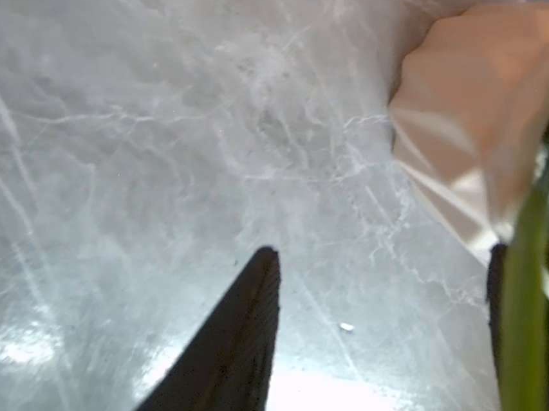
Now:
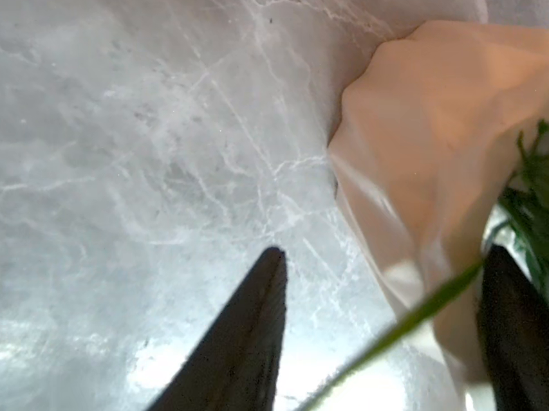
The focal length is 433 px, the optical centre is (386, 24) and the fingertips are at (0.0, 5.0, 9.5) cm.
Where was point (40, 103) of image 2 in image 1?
[168, 52]
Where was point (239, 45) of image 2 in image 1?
[321, 15]
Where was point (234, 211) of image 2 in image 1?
[311, 156]
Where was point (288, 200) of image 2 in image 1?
[355, 151]
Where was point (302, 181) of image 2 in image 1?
[367, 135]
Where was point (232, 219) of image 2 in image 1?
[309, 163]
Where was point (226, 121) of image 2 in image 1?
[308, 78]
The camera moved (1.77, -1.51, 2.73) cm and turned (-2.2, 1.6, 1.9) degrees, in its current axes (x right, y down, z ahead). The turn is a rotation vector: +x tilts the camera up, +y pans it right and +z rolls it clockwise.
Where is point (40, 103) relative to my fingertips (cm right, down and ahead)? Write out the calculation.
In image 1: (168, 52)
Lens distortion: small
Without the rotation = (168, 52) rotated by (2.2, -1.6, -1.9) degrees = (154, 43)
Shift in x = 154 - 40 = 114 px
Pixels from centre = 154 - 386 = -232 px
Depth = (focal length * move right - pixels from centre * move ahead) / shift = (433 * 1.77 - (-232) * 2.73) / 114 = (766.41 - (-633.36)) / 114 = 1399.77 / 114 = 12.3 cm
Right of the camera = (x - centre x) * depth / focal length = (40 - 386) * 12.3 / 433 = -9.8 cm
Down from the camera = (y - centre y) * depth / focal length = (103 - 24) * 12.3 / 433 = 2.2 cm
Offset = (right, down, depth) - fingertips = (-9.8, 2.2, 12.3) - (0.0, 5.0, 9.5) = (-9.8, -2.8, 2.8) cm
Between the fingers? no
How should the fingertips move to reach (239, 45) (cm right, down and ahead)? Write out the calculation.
In image 1: (321, 15)
Lens distortion: small
Without the rotation = (321, 15) rotated by (2.2, -1.6, -1.9) degrees = (308, 1)
Shift in x = 308 - 239 = 69 px
Pixels from centre = 308 - 386 = -78 px
Depth = (focal length * move right - pixels from centre * move ahead) / shift = (433 * 1.77 - (-78) * 2.73) / 69 = (766.41 - (-212.94)) / 69 = 979.35 / 69 = 14.2 cm
Right of the camera = (x - centre x) * depth / focal length = (239 - 386) * 14.2 / 433 = -4.8 cm
Down from the camera = (y - centre y) * depth / focal length = (45 - 24) * 14.2 / 433 = 0.7 cm
Offset = (right, down, depth) - fingertips = (-4.8, 0.7, 14.2) - (0.0, 5.0, 9.5) = (-4.8, -4.3, 4.7) cm
Between the fingers? no
